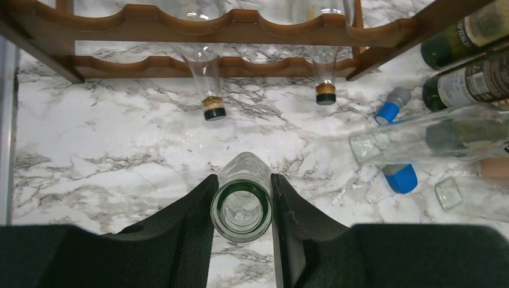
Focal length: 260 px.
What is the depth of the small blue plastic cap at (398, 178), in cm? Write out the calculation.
True span ≈ 4.6 cm
Edges: (389, 183), (414, 171)
Apparent span = √((414 − 389)² + (183 − 171)²) = 28 px
Depth = focal length × true span ÷ apparent span = 260 × 4.6 ÷ 28 = 42.7 cm
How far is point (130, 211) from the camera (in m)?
0.353
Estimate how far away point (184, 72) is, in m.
0.358
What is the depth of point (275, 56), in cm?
41.6
